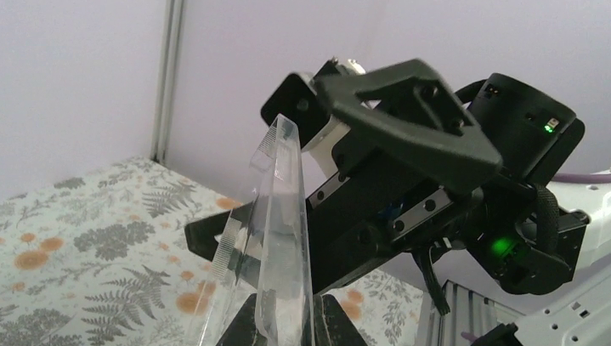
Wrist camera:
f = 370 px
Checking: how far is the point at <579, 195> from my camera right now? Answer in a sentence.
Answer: The camera sees the point at <579, 195> at a depth of 293 millimeters.
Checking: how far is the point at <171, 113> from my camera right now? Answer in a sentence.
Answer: The camera sees the point at <171, 113> at a depth of 872 millimeters.
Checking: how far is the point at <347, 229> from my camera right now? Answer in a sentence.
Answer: The camera sees the point at <347, 229> at a depth of 203 millimeters.
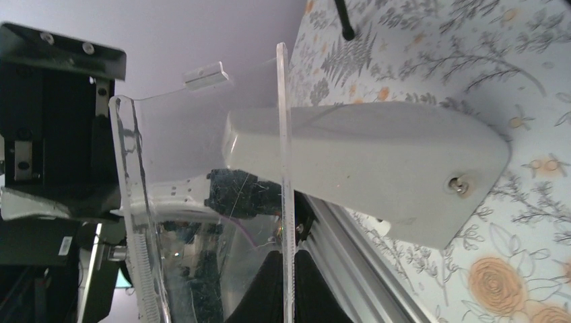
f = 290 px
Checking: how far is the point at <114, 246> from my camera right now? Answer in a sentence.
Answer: The camera sees the point at <114, 246> at a depth of 899 millimeters.
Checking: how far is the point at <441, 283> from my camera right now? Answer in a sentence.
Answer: The camera sees the point at <441, 283> at a depth of 249 millimeters.
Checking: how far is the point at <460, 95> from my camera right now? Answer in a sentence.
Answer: The camera sees the point at <460, 95> at a depth of 257 millimeters.
